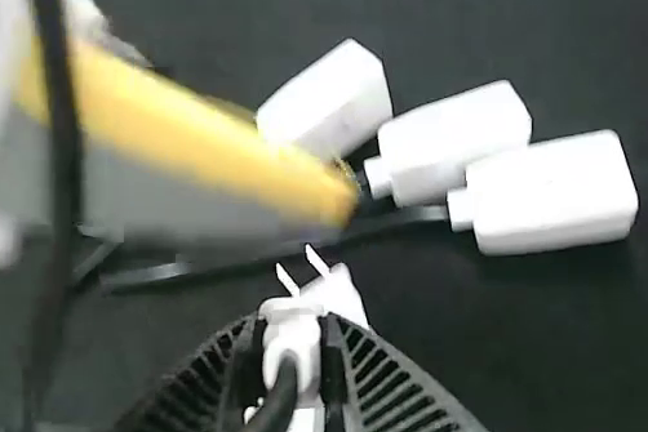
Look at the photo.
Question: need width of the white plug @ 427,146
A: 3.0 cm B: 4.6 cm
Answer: A

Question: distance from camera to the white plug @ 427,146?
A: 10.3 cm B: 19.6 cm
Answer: B

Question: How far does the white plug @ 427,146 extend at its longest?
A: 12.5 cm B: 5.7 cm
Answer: B

